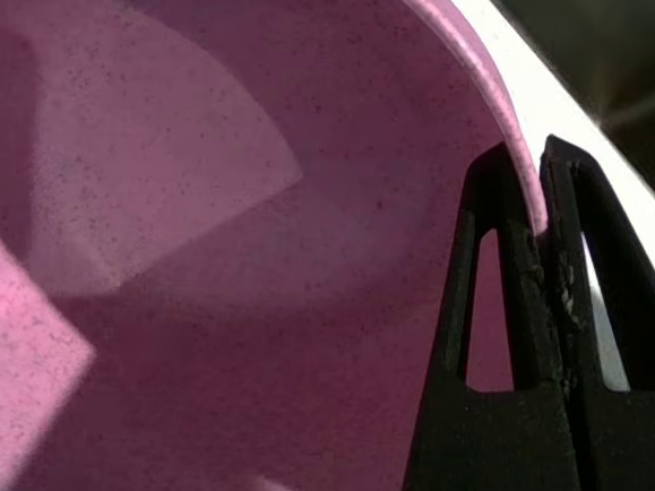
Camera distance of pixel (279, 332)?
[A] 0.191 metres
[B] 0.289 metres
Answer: [A] 0.191 metres
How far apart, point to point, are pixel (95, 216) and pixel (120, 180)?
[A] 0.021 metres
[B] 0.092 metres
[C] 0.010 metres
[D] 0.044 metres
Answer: [C] 0.010 metres
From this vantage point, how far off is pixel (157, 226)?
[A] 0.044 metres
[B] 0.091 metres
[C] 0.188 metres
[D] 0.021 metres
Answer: [C] 0.188 metres
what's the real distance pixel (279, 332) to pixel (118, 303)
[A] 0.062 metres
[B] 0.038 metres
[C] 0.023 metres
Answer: [B] 0.038 metres
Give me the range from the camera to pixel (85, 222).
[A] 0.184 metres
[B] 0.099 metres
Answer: [A] 0.184 metres
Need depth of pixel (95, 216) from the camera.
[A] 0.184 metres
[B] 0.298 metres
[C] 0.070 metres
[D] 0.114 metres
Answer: [A] 0.184 metres
